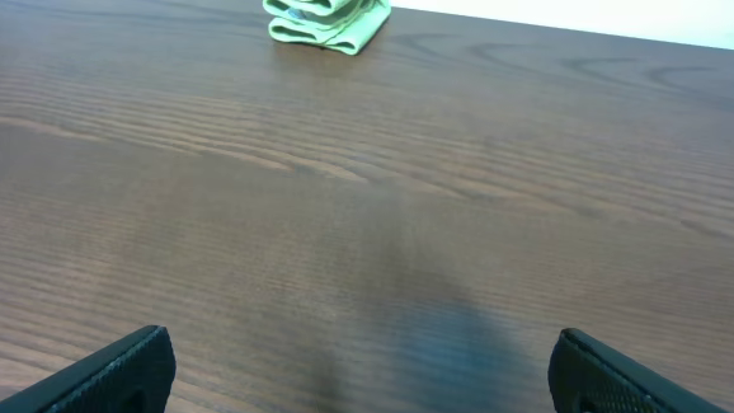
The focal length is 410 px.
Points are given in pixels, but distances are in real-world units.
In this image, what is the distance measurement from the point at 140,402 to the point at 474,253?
0.231 m

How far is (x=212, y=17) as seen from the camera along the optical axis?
0.502m

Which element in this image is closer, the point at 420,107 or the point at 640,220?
the point at 640,220

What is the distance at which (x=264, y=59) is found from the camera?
0.439 m

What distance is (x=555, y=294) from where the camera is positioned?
263 mm

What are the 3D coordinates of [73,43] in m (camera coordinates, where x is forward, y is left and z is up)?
(0.439, 0.322, 0.178)

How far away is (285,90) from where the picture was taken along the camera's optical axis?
0.399 metres

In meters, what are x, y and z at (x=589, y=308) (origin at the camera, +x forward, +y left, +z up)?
(0.258, -0.138, -0.063)

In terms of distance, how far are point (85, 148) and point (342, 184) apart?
21.1 centimetres

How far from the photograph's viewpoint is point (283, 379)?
0.215 metres

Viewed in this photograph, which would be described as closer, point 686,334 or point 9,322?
point 9,322

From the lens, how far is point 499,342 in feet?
0.781

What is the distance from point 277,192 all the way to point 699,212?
32.6cm

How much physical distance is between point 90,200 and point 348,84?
9.81 inches

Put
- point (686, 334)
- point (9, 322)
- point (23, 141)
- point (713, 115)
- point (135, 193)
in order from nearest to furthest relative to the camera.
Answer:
1. point (9, 322)
2. point (686, 334)
3. point (135, 193)
4. point (23, 141)
5. point (713, 115)

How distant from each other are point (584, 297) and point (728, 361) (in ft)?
0.264

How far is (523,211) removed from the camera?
310 millimetres

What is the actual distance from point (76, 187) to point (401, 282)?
0.246 meters

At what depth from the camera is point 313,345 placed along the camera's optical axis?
229mm

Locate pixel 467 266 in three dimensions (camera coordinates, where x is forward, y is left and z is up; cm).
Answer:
(27.3, -6.6, -3.9)

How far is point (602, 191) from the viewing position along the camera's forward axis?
33.1 cm

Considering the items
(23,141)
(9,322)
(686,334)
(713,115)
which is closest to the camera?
(9,322)

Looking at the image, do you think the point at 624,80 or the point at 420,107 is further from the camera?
the point at 624,80
